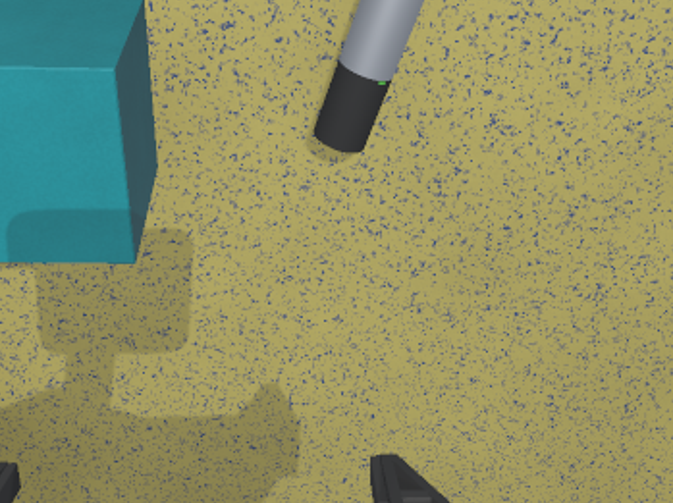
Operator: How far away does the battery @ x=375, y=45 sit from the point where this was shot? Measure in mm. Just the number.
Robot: 190
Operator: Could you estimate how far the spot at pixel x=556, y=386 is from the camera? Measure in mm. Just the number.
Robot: 279
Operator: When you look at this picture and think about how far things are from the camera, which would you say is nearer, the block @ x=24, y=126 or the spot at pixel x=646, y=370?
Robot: block @ x=24, y=126
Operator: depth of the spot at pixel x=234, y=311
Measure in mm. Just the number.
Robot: 250
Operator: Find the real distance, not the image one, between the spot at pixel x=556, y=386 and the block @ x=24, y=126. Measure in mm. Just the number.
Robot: 198
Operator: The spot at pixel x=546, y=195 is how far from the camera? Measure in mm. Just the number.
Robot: 234
